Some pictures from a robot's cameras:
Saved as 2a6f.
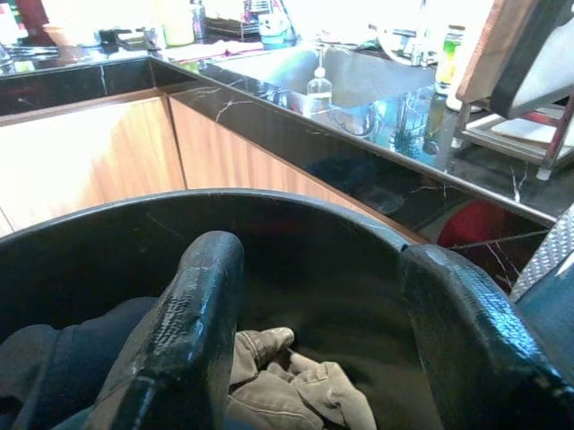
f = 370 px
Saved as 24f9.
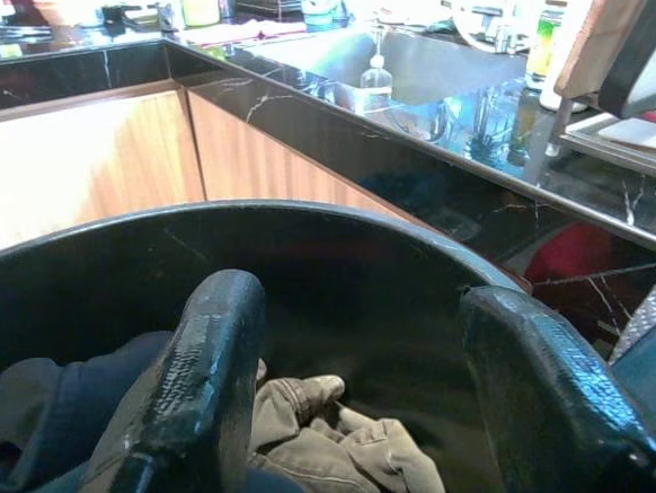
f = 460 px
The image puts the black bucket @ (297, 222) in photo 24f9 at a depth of 10.6 inches.
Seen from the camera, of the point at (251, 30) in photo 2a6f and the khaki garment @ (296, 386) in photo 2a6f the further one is the point at (251, 30) in photo 2a6f.
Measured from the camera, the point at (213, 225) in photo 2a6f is 10.9 inches away.
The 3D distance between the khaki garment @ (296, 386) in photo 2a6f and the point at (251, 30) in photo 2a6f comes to 52.2 inches.
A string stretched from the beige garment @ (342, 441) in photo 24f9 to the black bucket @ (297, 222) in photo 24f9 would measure 5.3 inches.
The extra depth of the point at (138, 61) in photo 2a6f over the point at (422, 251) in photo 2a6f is 39.1 inches.
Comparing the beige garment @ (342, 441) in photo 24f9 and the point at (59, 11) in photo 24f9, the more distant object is the point at (59, 11) in photo 24f9.
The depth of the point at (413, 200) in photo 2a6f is 18.1 inches.
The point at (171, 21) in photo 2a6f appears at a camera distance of 46.6 inches.
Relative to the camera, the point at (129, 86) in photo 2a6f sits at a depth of 43.0 inches.
